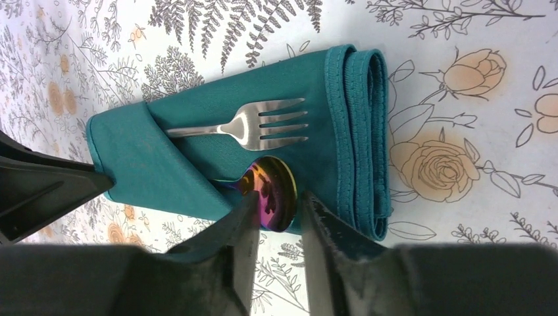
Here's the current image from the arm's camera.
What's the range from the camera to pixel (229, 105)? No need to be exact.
Roughly 16 centimetres.

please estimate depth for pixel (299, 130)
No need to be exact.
Its depth is about 14 centimetres.

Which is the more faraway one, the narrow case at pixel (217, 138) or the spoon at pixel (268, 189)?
The narrow case is further.

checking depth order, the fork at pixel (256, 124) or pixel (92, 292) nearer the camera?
The nearer one is pixel (92, 292).

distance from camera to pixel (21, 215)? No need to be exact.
Roughly 22 centimetres.

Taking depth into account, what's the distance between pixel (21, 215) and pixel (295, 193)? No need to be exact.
Around 23 centimetres.

